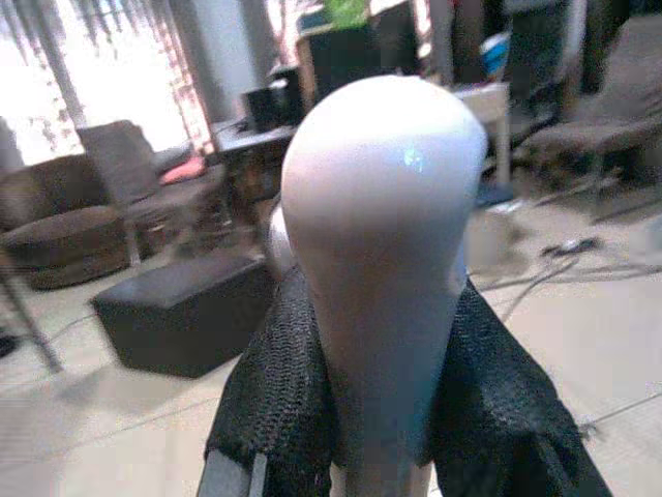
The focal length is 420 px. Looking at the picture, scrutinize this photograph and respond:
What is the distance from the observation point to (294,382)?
5.9 centimetres

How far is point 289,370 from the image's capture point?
60 millimetres

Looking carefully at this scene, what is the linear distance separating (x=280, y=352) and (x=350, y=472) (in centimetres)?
2.6

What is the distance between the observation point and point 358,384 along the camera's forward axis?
0.06m

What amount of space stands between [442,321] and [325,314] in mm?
16

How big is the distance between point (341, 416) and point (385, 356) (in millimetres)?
15

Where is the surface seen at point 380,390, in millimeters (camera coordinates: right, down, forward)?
(7, 20, 60)

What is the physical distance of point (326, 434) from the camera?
0.197 ft

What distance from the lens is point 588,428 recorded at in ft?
3.06

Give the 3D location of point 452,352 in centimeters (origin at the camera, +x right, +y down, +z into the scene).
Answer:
(1.9, 1.6, 6.6)

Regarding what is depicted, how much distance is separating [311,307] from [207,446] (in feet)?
0.08

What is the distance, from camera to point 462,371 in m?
0.06

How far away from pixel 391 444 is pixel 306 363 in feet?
0.07

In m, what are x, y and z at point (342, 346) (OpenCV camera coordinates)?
(0.001, 0.013, 0.059)

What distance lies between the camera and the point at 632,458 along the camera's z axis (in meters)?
0.87

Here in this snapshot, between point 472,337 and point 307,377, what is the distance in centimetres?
2.6

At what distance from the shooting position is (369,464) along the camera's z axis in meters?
0.07

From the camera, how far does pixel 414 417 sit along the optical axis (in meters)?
0.06
